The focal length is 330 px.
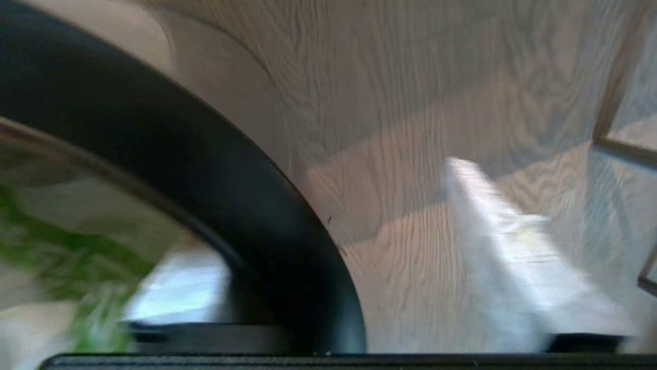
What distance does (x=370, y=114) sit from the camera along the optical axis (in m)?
0.423

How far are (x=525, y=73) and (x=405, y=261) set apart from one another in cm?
32.5

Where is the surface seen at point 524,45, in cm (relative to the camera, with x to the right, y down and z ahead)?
(26.5, -19.3, 44.4)

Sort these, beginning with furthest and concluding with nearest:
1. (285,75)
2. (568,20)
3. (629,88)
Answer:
(629,88), (568,20), (285,75)

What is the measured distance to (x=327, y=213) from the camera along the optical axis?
45.9cm

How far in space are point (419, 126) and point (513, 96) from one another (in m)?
0.151

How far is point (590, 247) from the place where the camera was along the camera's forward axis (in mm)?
647

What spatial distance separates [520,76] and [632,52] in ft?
0.675

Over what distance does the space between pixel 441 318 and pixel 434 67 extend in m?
0.438

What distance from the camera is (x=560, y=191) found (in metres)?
0.574

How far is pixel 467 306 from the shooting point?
0.617 metres

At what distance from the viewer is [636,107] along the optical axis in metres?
0.541

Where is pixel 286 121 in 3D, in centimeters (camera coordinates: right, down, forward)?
(-5.1, -8.0, 39.8)

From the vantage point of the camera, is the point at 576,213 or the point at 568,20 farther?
the point at 576,213

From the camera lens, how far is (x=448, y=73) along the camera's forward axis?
43.0 cm

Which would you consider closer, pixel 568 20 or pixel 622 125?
pixel 568 20

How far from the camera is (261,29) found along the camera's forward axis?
356mm
